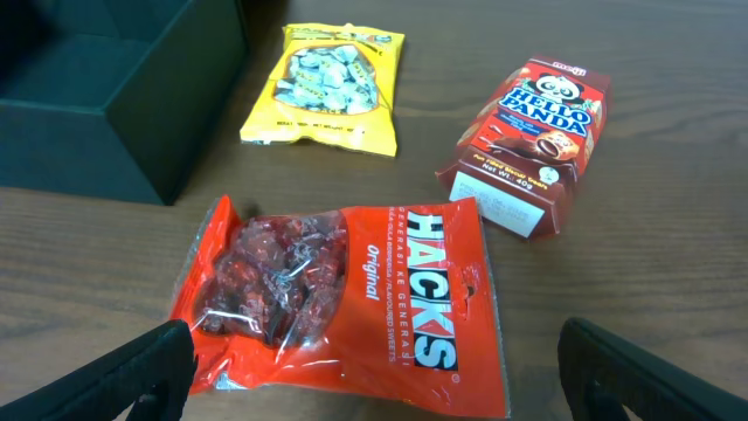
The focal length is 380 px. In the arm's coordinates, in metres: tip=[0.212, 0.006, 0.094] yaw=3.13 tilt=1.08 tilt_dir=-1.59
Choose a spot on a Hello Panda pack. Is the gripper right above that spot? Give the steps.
Hello Panda pack: pixel (528, 140)
Spot straight below the gripper: (365, 417)
Offset right in the picture ≈ 0.098 m
Offset up in the picture ≈ 0.146 m
Picture right, in the arm's axes = (cos(yaw), sin(yaw)) = (cos(3.13), sin(3.13)) = (-1.000, 0.012)
Picture up, in the arm's axes = (-sin(yaw), cos(yaw)) = (-0.012, -1.000)
Move = offset right * picture right + offset up * picture up = 0.098 * (-1.000, 0.012) + 0.146 * (-0.012, -1.000) = (-0.100, -0.145) m
Target = tip + move = (0.212, 0.006) + (-0.100, -0.145) = (0.112, -0.139) m
Distance to move = sqrt((-0.100)^2 + (-0.145)^2) = 0.176 m
Lined up (within 0.02 m)? 0.176 >= 0.02, so no
